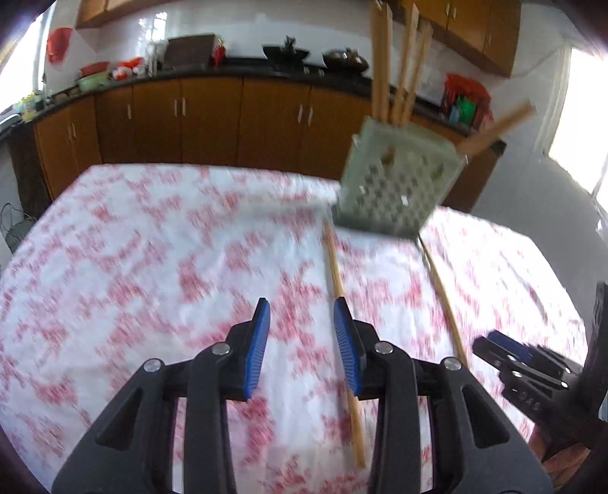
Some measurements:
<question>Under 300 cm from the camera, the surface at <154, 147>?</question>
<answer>yes</answer>
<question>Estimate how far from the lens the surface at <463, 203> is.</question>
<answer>roughly 158.2 cm</answer>
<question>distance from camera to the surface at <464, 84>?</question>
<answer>roughly 120.1 cm</answer>
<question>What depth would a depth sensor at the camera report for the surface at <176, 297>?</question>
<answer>roughly 17.9 cm</answer>
